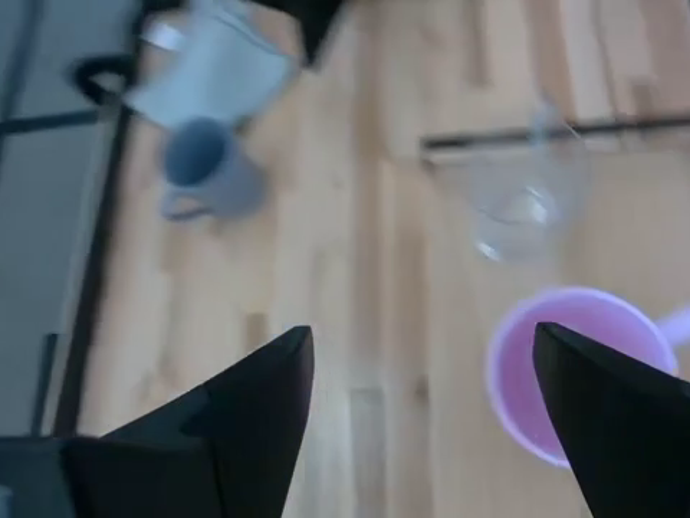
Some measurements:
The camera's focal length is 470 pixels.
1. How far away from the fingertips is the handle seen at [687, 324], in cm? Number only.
43.0
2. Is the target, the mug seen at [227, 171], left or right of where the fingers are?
left
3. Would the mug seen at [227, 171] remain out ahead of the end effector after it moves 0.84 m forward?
Nope.
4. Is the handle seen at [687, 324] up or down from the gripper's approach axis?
down
